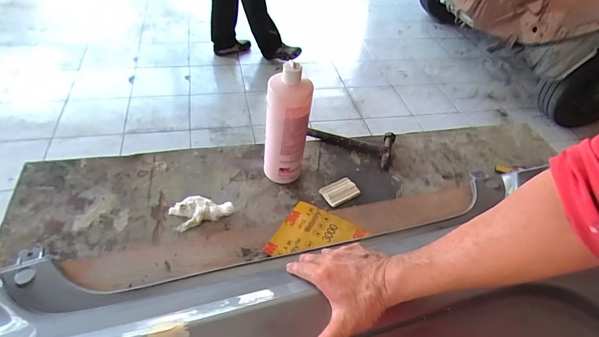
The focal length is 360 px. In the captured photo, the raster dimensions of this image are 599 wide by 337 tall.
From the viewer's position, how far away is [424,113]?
2.03m

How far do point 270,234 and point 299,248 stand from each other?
0.202 ft

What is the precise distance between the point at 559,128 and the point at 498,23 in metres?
0.68

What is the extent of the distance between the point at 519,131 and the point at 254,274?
808 millimetres

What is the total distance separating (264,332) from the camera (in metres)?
0.43

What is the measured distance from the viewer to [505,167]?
816mm

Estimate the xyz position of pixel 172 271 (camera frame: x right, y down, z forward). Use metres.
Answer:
(-0.206, 0.167, 0.579)

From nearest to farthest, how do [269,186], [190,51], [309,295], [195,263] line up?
[309,295] < [195,263] < [269,186] < [190,51]

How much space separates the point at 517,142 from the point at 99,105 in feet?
5.69

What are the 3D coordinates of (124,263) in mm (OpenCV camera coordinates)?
(-285, 155, 581)

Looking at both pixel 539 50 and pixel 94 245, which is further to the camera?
pixel 539 50

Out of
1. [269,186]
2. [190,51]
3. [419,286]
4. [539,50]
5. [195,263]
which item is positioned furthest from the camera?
[190,51]

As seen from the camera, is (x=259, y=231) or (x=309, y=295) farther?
(x=259, y=231)

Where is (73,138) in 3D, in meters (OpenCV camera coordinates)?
(-0.960, -0.127, 1.512)

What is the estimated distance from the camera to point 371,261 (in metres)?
0.45

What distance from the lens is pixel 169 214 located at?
26.03 inches

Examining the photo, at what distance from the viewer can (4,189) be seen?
4.448 feet

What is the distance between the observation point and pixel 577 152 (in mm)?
303

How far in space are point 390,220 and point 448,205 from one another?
130mm

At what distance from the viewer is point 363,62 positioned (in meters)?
2.33

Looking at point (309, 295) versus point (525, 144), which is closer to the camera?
point (309, 295)

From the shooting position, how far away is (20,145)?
4.773 ft

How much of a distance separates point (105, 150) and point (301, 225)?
1.25 m
